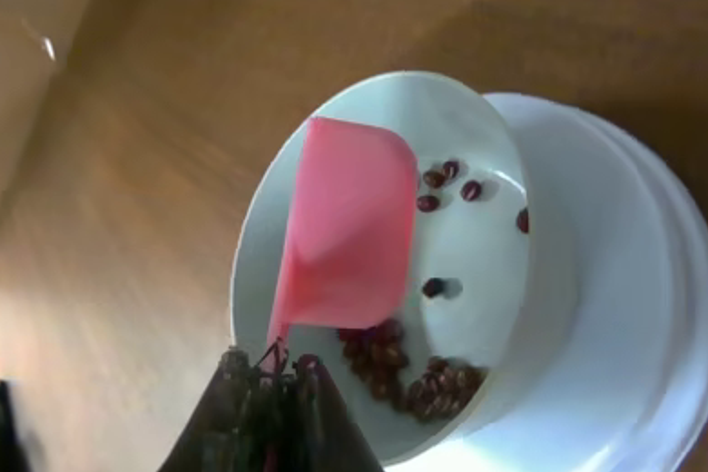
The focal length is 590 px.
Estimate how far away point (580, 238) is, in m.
0.173
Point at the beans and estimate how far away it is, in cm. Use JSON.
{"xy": [389, 371], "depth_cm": 20.5}
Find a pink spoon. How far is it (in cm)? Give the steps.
Position in the image: (344, 233)
Opposite edges: (333, 328), (369, 126)
Size in pixels = sqrt((369 - 333)^2 + (328 - 126)^2) = 205 px
Physical size: about 4.0 cm
Distance from the camera = focal length * physical size / size in pixels = 590 * 4.0 / 205 = 11.5 cm
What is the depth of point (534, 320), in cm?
14.6
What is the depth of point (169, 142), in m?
0.510
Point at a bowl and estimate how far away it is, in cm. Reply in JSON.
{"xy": [492, 133], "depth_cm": 16.4}
